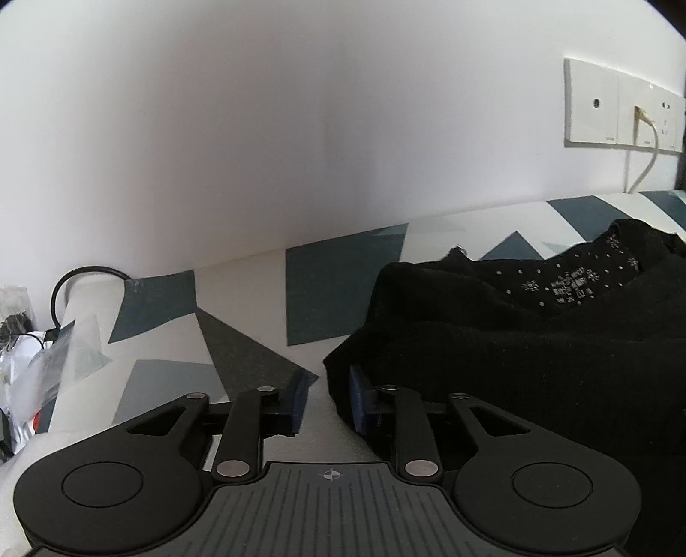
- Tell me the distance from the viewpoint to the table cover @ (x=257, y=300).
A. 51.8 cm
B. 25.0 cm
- B
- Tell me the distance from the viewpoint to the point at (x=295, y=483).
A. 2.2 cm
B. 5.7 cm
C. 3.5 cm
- B
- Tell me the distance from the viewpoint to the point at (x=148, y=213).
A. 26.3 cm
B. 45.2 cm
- A
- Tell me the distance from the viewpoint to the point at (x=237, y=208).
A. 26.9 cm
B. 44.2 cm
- A
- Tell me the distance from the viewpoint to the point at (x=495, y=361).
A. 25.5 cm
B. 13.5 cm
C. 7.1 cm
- B
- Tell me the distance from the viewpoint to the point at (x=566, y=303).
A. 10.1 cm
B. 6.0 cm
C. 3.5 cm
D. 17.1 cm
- D
